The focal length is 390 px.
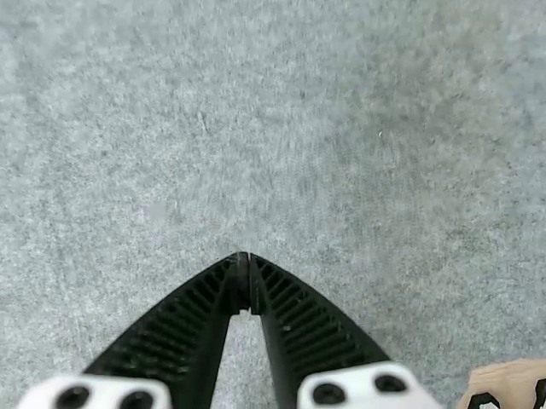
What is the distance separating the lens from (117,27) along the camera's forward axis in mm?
296

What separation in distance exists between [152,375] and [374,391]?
4.4 cm

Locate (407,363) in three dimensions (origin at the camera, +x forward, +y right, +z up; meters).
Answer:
(0.296, 0.110, -0.124)

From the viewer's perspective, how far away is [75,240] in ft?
0.965

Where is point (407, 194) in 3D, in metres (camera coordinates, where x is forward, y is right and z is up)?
(0.298, 0.111, 0.004)

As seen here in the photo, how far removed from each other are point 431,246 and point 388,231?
3.4cm

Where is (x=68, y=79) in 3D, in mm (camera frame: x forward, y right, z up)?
(294, -146, 91)

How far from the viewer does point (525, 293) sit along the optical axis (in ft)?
0.976

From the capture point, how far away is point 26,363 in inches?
11.55

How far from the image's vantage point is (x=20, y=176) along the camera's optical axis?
0.294m

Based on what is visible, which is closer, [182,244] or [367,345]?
[367,345]

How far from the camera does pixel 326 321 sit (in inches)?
3.79

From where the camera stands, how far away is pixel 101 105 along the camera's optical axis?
0.968 feet

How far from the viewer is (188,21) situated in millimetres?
297

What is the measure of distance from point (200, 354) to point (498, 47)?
329 millimetres

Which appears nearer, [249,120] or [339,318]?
[339,318]

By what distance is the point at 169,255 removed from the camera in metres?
0.296

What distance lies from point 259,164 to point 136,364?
225 millimetres

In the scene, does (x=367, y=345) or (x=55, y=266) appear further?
(x=55, y=266)

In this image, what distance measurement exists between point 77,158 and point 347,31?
228mm

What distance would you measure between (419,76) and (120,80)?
0.749 feet
